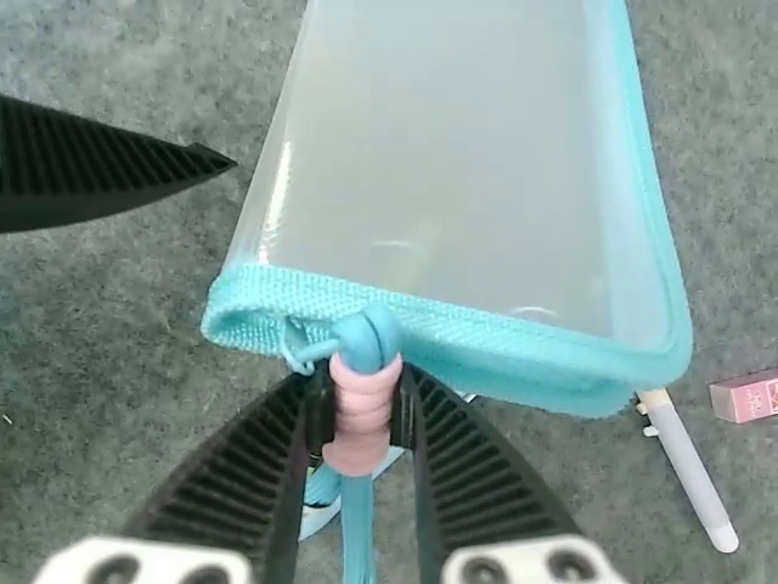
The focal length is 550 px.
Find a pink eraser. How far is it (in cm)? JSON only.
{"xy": [744, 394], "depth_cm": 24.8}
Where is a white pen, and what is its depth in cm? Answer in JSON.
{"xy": [687, 462], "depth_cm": 25.0}
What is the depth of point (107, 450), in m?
0.226
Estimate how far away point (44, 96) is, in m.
0.224
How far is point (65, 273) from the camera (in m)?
0.224
